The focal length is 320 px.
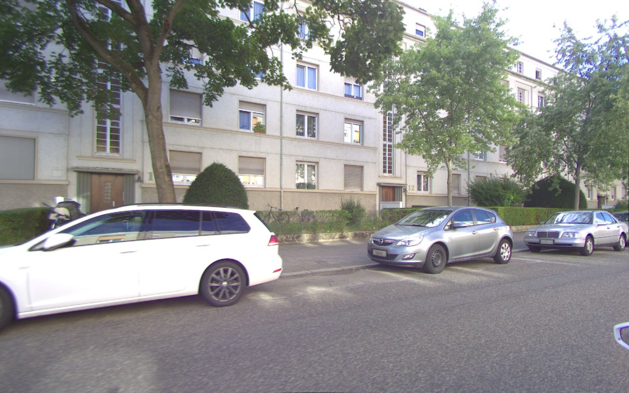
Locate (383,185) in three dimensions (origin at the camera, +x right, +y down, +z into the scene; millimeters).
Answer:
(4934, -953, 24082)

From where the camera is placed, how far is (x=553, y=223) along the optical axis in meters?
10.4

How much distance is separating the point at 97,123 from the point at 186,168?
214 inches

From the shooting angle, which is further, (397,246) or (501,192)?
(501,192)

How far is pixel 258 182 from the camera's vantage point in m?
18.9

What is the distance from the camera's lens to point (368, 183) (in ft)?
74.2

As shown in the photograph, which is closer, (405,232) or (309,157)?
(405,232)

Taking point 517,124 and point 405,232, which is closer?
point 405,232

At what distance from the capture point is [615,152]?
59.8 ft

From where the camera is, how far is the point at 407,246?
22.9 ft

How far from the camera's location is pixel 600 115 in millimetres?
18659

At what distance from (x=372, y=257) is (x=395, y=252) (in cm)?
144

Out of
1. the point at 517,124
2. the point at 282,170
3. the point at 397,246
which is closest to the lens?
the point at 397,246

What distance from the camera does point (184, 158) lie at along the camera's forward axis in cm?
1681

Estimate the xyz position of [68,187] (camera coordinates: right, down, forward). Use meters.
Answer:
(-11.05, -0.50, 14.35)

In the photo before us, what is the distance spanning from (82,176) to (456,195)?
25.8 m

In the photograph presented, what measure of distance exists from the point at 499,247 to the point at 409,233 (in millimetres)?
3094

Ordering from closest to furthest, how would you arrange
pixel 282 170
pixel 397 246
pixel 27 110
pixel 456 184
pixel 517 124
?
1. pixel 397 246
2. pixel 27 110
3. pixel 282 170
4. pixel 517 124
5. pixel 456 184

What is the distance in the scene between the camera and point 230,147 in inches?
702

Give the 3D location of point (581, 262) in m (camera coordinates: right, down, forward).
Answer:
(6.40, 1.49, 7.81)

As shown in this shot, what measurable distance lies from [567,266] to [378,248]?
4417 millimetres

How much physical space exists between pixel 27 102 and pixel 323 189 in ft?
48.8

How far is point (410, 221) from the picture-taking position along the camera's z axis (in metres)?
7.75
